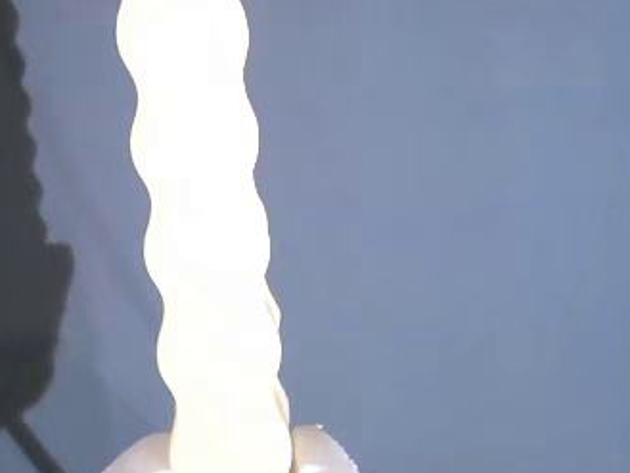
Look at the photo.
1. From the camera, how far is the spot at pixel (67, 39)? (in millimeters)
210 millimeters
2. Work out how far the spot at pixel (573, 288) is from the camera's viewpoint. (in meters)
0.222 meters
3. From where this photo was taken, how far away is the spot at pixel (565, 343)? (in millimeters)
224 millimeters
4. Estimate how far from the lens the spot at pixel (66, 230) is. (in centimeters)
21.6 centimeters
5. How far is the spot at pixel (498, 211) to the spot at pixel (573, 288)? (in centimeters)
2.4 centimeters
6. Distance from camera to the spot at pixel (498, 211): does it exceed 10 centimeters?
yep
